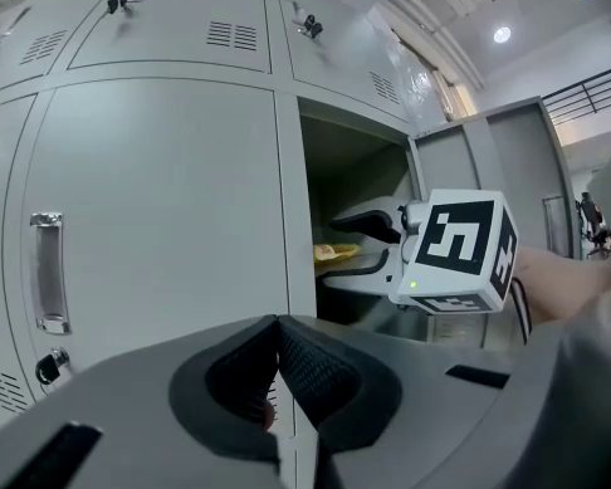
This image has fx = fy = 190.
Query: nearer the camera? the point at (x=184, y=108) or the point at (x=291, y=74)
Result: The point at (x=184, y=108).
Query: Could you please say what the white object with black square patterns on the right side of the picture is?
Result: A cube with black-and-white markers
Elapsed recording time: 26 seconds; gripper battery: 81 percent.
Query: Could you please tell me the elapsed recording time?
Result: 26 seconds
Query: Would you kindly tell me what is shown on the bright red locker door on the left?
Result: The locker door on the left is actually grey rather than bright red, and it has a metal handle and a lock with keys.
Query: Does the point at (x=267, y=94) appear closer to the camera than the point at (x=340, y=255) in this picture? (yes/no)
Result: Yes.
Query: What's the depth to the point at (x=101, y=210)?
Result: 3.9 in.
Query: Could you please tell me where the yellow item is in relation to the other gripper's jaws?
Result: The yellow item is next to the jaws, at their tips, by the opening of the locker.
